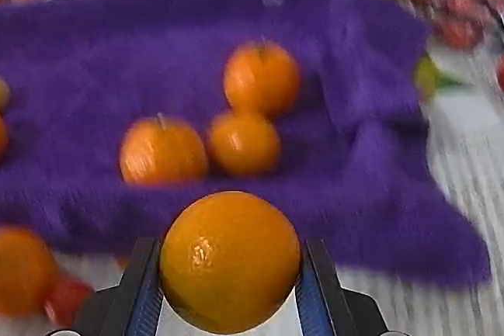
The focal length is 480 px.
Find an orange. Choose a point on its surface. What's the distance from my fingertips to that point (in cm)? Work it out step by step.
Where the fingertips would meet: pixel (233, 263), depth ≈ 12.9 cm
Orange: pixel (230, 262), depth ≈ 10.2 cm
Forward = object depth − fingertip depth = 10.2 − 12.9 = -2.7 cm
Right of the fingertips ≈ -0.1 cm
Down from the fingertips ≈ -0.8 cm
Total distance = √(forward² + right² + down²) = √((-2.7)² + (-0.1)² + (-0.8)²) = 2.8 cm
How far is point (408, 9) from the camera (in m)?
0.332
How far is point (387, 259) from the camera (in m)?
0.197
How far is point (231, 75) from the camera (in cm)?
27.1
